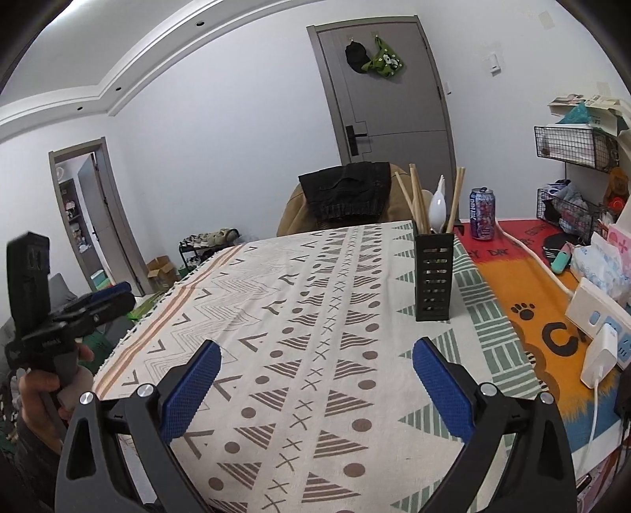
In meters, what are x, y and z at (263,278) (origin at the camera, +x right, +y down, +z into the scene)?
(-0.109, 0.018, 0.502)

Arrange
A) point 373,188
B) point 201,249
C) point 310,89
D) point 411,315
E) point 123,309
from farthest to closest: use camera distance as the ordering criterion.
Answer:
1. point 201,249
2. point 310,89
3. point 373,188
4. point 411,315
5. point 123,309

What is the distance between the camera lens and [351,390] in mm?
231

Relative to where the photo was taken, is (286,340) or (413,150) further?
(413,150)

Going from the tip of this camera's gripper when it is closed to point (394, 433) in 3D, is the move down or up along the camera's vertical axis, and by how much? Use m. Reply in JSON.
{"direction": "down", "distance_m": 0.112}

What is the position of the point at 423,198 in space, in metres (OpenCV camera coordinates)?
(0.139, -0.093, 0.281)

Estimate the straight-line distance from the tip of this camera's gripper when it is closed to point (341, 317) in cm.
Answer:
22.0

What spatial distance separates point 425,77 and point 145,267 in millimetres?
3424

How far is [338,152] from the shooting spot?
1.67m

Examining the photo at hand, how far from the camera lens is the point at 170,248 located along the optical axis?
2.40 meters

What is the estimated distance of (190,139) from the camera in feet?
5.78

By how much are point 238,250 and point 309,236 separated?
0.771ft

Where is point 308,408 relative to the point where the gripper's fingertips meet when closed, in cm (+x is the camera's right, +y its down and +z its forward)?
(-0.8, 10.7, 9.3)

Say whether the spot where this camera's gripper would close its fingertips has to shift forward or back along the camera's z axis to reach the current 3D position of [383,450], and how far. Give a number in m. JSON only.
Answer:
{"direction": "forward", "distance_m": 0.035}

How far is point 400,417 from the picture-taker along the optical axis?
18.9 centimetres

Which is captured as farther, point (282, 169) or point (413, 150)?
point (282, 169)

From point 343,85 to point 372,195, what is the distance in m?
1.31

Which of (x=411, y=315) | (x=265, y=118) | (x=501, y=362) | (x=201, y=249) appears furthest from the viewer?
(x=201, y=249)

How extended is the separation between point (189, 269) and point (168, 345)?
2048mm

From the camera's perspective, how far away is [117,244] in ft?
7.28

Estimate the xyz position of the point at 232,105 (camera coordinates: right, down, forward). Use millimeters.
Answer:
(-681, -1355, 1577)

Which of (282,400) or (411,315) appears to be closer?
(282,400)

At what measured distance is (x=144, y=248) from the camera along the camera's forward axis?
2.48m

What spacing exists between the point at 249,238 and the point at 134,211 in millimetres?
1607

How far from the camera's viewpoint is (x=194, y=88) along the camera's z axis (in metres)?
1.50

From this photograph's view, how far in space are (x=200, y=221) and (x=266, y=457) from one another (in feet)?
7.72

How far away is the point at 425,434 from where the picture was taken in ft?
0.54
